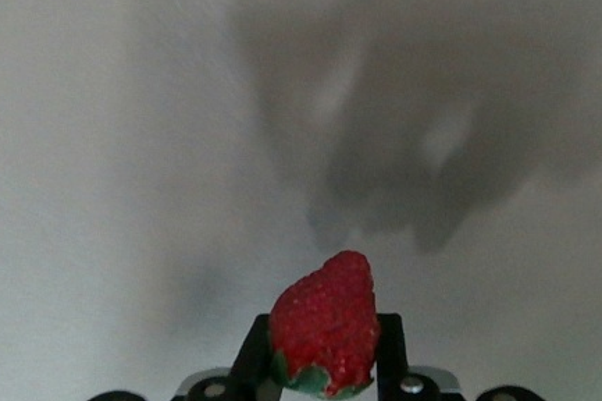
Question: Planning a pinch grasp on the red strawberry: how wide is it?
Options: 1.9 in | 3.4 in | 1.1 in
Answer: 1.1 in

